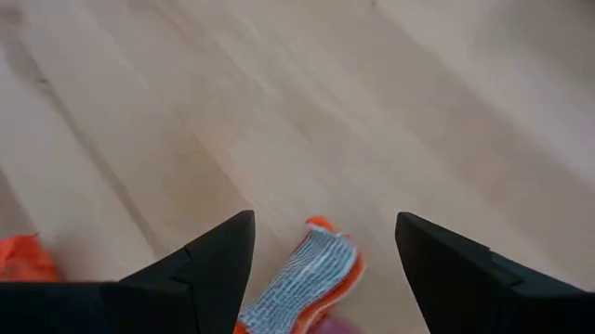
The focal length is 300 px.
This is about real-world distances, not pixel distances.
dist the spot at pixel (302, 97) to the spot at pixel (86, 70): 14 centimeters.
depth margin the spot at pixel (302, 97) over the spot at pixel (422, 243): 9 centimeters.
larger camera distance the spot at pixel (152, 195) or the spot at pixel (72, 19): The spot at pixel (72, 19).
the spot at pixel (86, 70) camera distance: 18 centimeters.
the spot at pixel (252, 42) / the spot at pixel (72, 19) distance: 12 centimeters.
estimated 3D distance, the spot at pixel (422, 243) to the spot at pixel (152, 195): 14 centimeters.
